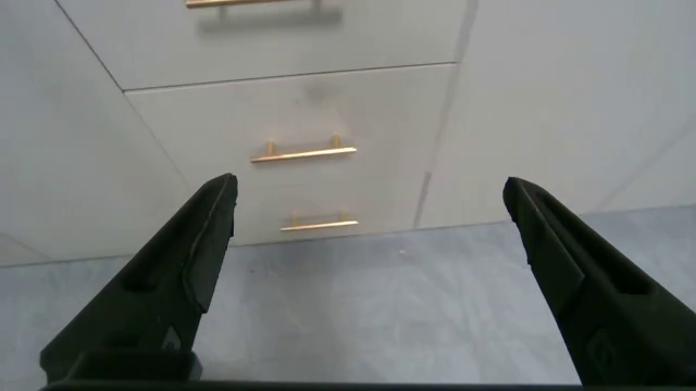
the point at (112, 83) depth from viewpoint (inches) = 16.1
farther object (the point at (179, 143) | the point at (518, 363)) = point at (518, 363)
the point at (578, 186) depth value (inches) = 28.7
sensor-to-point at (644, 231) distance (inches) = 35.0
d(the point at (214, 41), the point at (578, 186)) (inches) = 28.8
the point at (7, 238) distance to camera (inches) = 26.8
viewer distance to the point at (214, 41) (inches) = 14.9
